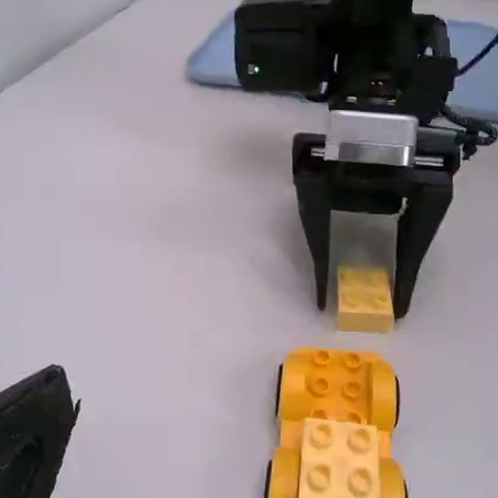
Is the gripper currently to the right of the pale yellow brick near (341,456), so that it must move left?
no
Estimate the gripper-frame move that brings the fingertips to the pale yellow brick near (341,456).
2.0 cm right, 9.4 cm down and 5.3 cm forward
